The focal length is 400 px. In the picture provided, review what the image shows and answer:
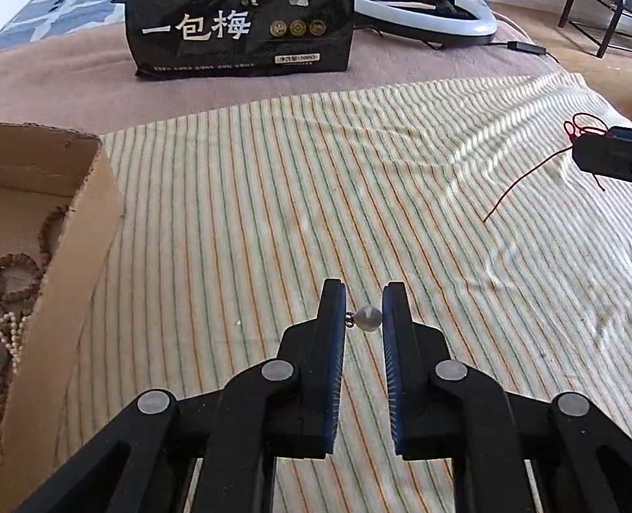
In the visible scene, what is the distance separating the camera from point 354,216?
0.276m

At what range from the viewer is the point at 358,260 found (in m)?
0.255

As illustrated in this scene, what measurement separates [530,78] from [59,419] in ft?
1.878

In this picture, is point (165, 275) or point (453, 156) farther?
point (453, 156)

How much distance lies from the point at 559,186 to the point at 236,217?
0.275 meters

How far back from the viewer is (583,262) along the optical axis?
0.261 metres

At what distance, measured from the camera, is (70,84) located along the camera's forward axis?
0.363 metres

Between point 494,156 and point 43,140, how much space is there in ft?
1.192

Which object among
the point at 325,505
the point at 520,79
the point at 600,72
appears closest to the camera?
the point at 325,505

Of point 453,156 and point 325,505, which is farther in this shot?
point 453,156

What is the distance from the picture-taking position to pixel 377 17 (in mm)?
432

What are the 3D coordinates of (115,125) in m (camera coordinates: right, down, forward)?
(-0.188, -0.112, 0.322)

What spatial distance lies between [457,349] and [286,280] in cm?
11.0

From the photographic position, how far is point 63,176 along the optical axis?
24.6cm

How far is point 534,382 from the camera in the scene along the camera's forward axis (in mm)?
209

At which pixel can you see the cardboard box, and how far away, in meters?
(93, 197), 0.207 meters

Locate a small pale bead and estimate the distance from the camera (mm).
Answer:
(369,319), 149 mm

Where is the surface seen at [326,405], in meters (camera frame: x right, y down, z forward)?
(0.002, 0.031, 0.078)

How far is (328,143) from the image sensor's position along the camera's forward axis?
0.318 metres
